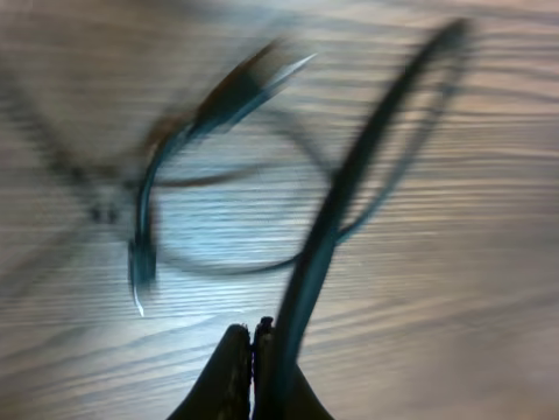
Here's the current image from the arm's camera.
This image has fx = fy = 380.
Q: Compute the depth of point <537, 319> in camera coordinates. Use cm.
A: 27.0 cm.
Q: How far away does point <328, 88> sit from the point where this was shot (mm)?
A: 158 mm.
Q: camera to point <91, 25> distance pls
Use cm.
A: 12.9 cm.
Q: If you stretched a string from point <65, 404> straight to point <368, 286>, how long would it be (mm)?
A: 196 mm.
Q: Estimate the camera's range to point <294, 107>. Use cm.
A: 15.9 cm.
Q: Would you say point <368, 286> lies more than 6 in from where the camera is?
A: Yes.
